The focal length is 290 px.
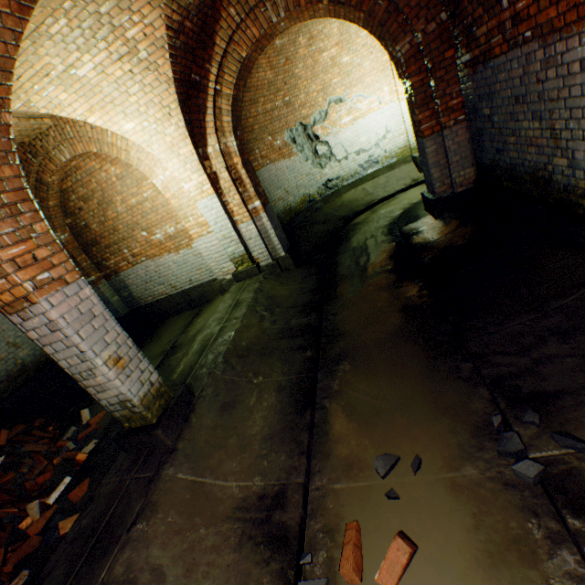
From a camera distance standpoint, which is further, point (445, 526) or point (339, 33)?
point (339, 33)

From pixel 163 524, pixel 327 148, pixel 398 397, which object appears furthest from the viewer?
pixel 327 148

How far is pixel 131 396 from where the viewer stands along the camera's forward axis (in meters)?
2.87

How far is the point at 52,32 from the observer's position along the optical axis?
351 centimetres

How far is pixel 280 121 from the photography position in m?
8.45

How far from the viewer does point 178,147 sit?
5.32m

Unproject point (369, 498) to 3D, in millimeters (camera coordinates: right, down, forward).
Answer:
(598, 1595, 2264)

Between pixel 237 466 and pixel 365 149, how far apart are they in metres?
9.85

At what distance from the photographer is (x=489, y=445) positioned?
2225 mm

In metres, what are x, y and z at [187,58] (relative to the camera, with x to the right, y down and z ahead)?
(-1.66, -3.71, 4.64)

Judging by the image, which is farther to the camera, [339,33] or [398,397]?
[339,33]

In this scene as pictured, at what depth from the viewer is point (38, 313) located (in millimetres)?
2443

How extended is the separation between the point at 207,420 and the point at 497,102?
209 inches

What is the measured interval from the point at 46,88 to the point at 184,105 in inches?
73.6

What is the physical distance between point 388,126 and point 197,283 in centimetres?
774

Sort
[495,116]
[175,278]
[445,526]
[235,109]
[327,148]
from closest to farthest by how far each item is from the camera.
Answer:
1. [445,526]
2. [495,116]
3. [235,109]
4. [175,278]
5. [327,148]

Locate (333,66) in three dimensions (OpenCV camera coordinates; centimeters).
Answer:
(115, -642, 830)

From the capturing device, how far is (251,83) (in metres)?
7.12

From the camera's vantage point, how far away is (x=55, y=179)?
6.50 meters

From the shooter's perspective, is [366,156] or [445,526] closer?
[445,526]

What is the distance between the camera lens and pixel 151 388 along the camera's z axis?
10.2 ft

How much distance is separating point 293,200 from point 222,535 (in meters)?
8.34

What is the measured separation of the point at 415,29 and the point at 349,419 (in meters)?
5.47
